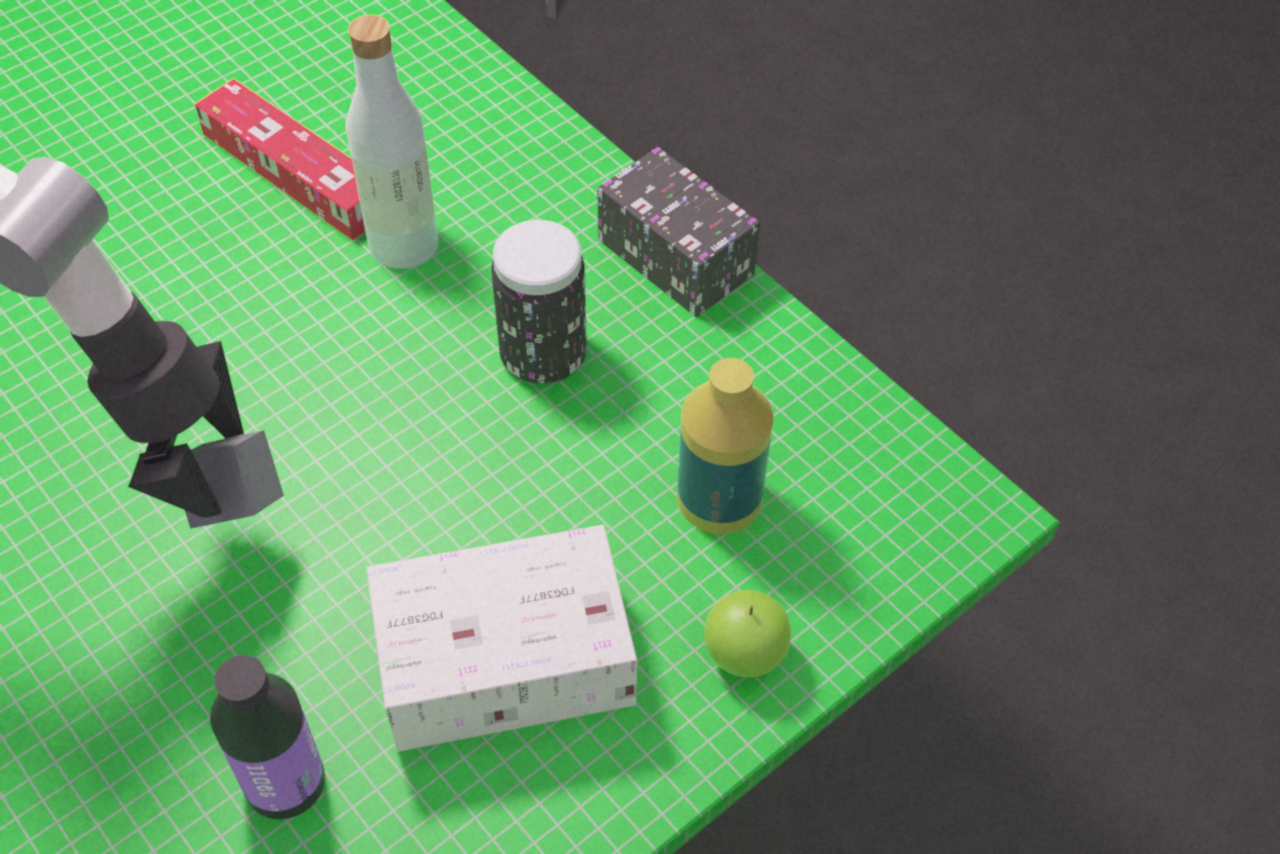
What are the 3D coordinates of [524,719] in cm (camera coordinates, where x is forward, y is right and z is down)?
(104.5, -7.9, 19.9)

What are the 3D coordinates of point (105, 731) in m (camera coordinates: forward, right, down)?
(1.049, -0.366, 0.208)

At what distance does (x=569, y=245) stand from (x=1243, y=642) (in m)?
1.065

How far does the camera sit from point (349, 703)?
41.87 inches

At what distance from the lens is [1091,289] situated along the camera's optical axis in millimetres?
2112

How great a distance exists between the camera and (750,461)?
1.079 m

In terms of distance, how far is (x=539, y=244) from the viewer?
115.3 centimetres

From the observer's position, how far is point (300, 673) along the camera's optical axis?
107.6 cm

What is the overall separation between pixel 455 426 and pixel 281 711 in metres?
0.333

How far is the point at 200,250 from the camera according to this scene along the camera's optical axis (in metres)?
1.310

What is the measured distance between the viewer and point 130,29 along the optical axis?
4.848ft

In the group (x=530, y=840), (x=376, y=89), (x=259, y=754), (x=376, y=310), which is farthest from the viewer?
(x=376, y=310)

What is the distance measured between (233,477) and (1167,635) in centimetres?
118.6

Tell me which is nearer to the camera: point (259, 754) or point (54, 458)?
point (259, 754)

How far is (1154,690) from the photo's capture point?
1.753 m

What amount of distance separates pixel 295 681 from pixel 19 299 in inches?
17.50

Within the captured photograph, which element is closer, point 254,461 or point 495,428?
point 254,461
